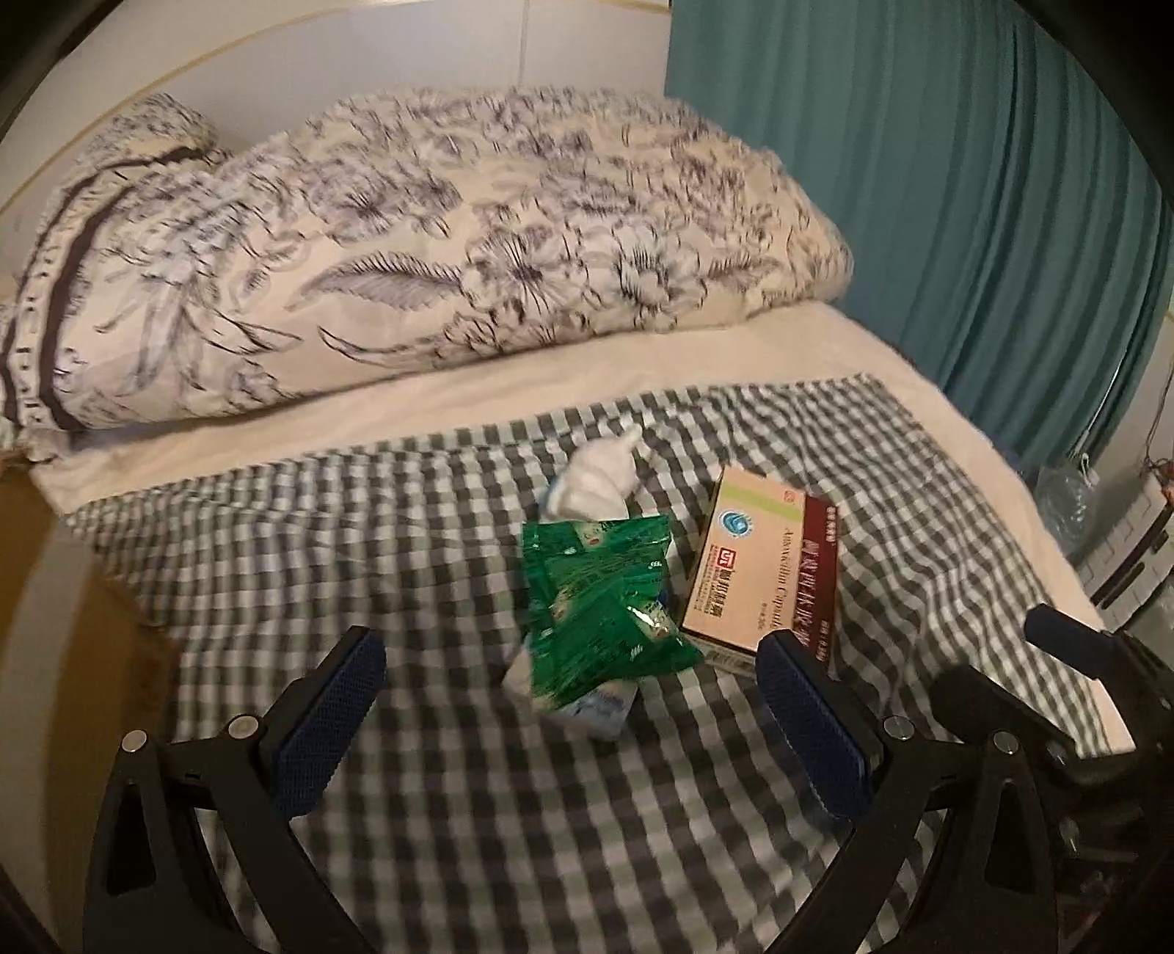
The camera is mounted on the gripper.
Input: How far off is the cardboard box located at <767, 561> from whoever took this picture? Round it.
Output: 20 centimetres from the camera.
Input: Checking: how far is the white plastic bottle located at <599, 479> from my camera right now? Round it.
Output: Roughly 22 centimetres.
